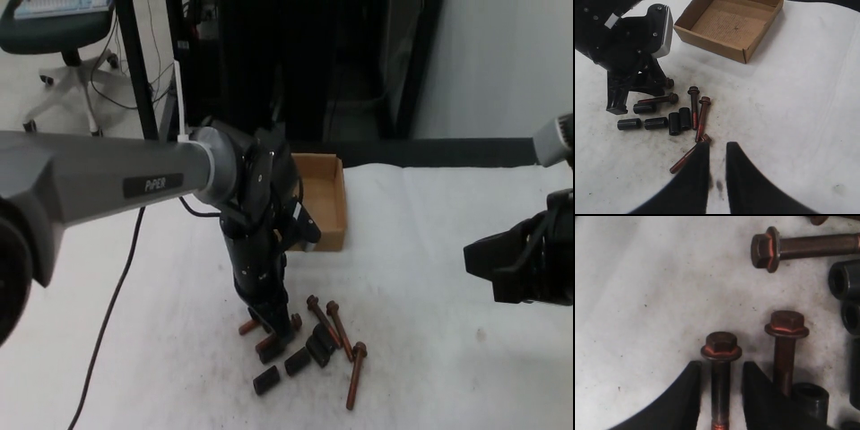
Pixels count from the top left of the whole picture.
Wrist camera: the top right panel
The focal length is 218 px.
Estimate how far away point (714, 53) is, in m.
0.410
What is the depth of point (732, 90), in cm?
36.5
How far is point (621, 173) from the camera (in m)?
0.335
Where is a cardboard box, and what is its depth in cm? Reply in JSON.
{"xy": [728, 26], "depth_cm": 43.1}
